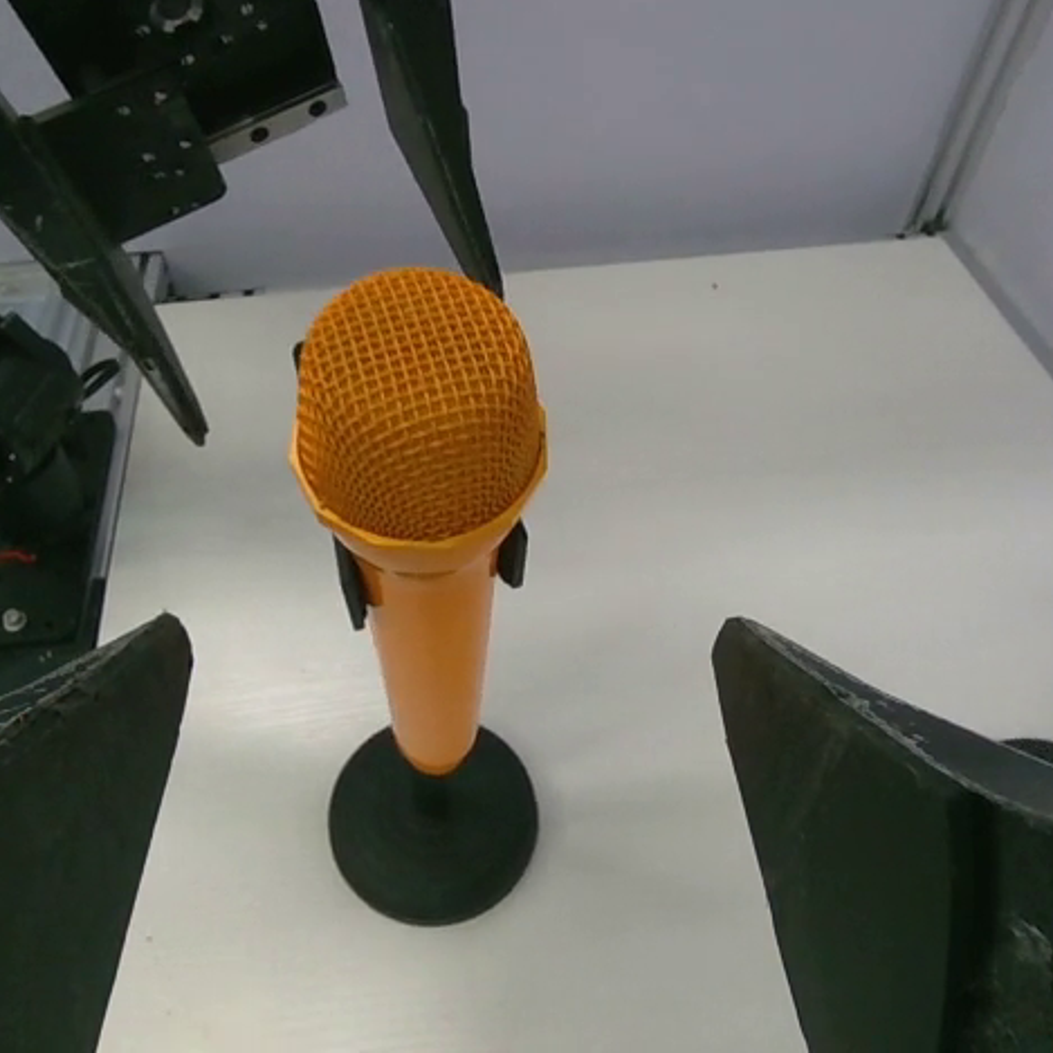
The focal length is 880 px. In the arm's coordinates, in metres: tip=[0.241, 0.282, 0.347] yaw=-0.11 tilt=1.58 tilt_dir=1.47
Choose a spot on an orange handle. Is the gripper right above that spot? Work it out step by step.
Orange handle: pixel (427, 616)
Spot straight below the gripper: (449, 1031)
Offset right in the image ≈ -0.007 m
Offset up in the image ≈ 0.034 m
Image right, in the arm's axes = (cos(yaw), sin(yaw)) = (cos(-0.11), sin(-0.11)) = (0.994, -0.110)
Image up, in the arm's axes = (-sin(yaw), cos(yaw)) = (0.110, 0.994)
Move = offset right * image right + offset up * image up = -0.007 * (0.994, -0.110) + 0.034 * (0.110, 0.994) = (-0.003, 0.035) m
Goal = tip + move = (0.241, 0.282) + (-0.003, 0.035) = (0.238, 0.317) m
Distance to move = sqrt((-0.003)^2 + 0.035^2) = 0.035 m
Lined up (within 0.02 m)? 0.035 >= 0.02, so no
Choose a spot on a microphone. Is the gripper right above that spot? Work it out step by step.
Microphone: pixel (418, 441)
Spot straight below the gripper: (449, 1031)
Offset right in the image ≈ -0.006 m
Offset up in the image ≈ 0.021 m
Image right, in the arm's axes = (cos(yaw), sin(yaw)) = (cos(-0.11), sin(-0.11)) = (0.994, -0.110)
Image up, in the arm's axes = (-sin(yaw), cos(yaw)) = (0.110, 0.994)
Move = offset right * image right + offset up * image up = -0.006 * (0.994, -0.110) + 0.021 * (0.110, 0.994) = (-0.004, 0.022) m
Goal = tip + move = (0.241, 0.282) + (-0.004, 0.022) = (0.237, 0.304) m
Distance to move = sqrt((-0.004)^2 + 0.022^2) = 0.022 m
Lined up (within 0.02 m)? 0.022 >= 0.02, so no
